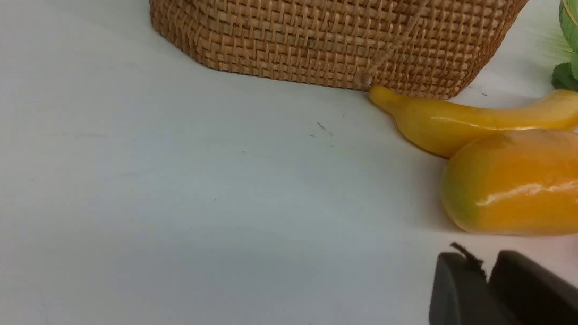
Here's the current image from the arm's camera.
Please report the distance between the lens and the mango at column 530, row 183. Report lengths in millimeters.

243 mm.

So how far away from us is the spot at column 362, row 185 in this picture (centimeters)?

28.8 cm.

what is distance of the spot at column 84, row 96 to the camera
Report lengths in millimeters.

269 mm.

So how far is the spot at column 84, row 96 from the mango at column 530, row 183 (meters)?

0.242 m.

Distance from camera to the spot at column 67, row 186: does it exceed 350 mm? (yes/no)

No.

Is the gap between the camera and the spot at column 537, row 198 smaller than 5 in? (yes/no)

No.

